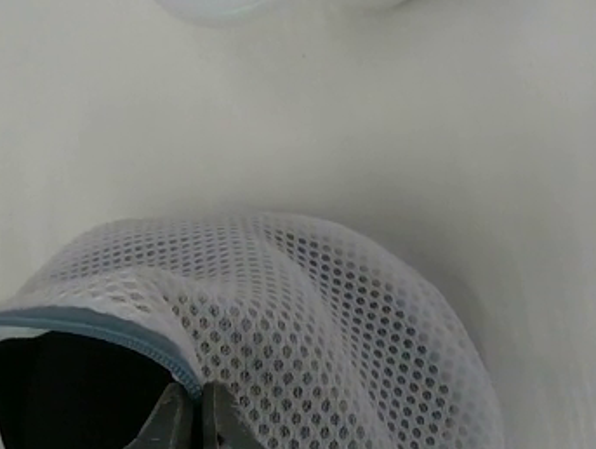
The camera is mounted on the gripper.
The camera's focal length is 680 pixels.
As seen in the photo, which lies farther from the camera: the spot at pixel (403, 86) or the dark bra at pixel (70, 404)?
spot at pixel (403, 86)

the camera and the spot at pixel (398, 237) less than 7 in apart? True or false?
false

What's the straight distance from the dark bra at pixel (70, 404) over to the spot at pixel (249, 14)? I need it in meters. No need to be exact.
0.13

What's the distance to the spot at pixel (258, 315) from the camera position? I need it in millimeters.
154

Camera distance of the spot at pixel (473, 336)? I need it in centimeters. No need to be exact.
23

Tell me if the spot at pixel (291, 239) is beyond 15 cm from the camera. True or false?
true

